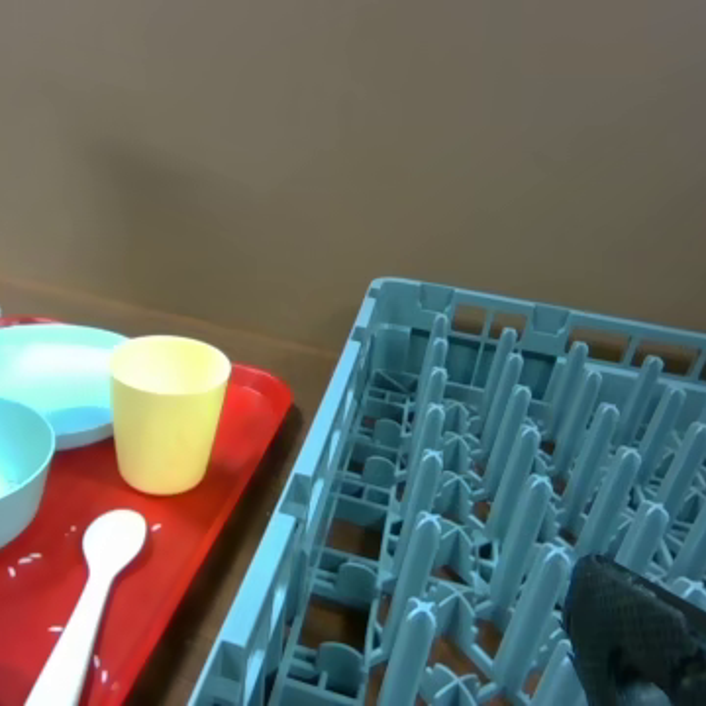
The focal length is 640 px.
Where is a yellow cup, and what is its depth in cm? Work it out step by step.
Position in the image: (167, 369)
Edge pixels: (170, 338), (170, 493)
Apparent span = 493 - 338 = 155 px
True span: about 9.9 cm
Depth = focal length * true span / apparent span = 640 * 9.9 / 155 = 40.9 cm
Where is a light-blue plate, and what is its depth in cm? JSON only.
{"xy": [38, 363], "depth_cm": 54.2}
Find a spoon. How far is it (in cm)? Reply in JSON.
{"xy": [116, 532], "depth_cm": 36.0}
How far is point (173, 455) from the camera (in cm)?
38.5
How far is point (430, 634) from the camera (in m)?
0.220
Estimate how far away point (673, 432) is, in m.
0.482
